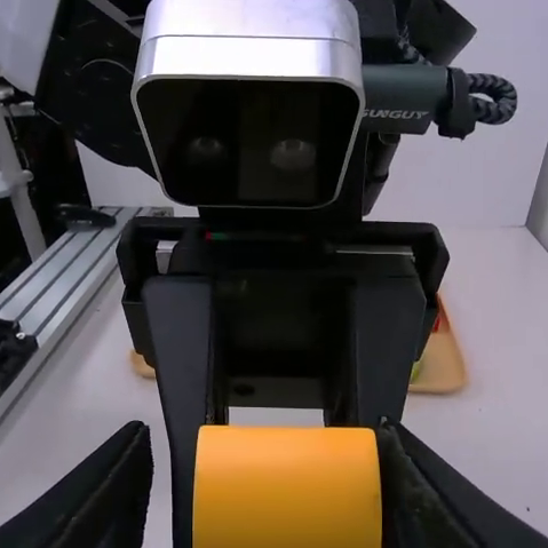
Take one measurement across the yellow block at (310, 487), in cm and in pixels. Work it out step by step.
Actual size ≈ 3.1 cm
Endpoints: (195, 487), (379, 487)
Size in the image = 379 - 195 = 184 px
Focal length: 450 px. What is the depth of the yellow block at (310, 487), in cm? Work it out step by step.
Distance from the camera = focal length × actual size / size in the image = 450 × 3.1 / 184 = 7.6 cm
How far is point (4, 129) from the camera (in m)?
1.006
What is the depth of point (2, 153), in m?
1.025
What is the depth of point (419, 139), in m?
0.716
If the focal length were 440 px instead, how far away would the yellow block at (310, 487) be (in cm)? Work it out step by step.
Distance from the camera = focal length × actual size / size in the image = 440 × 3.1 / 184 = 7.4 cm
